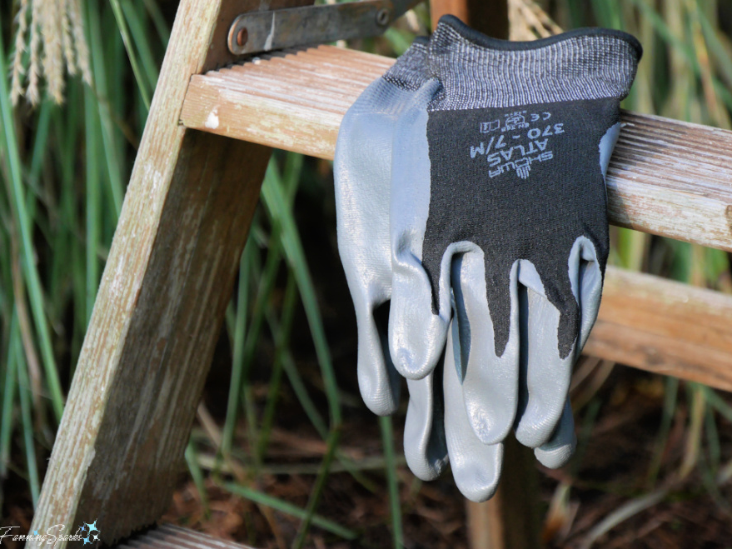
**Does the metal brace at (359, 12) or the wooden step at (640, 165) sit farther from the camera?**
I'd go with the metal brace.

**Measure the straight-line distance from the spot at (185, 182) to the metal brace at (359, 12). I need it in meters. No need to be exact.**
That's roughly 0.18 meters.

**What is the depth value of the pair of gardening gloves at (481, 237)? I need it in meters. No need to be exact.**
That's 0.63 meters.

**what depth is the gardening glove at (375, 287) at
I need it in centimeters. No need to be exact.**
Around 66 centimeters.

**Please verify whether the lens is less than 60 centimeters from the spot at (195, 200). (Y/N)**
N

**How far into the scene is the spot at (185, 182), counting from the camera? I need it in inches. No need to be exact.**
29 inches from the camera.

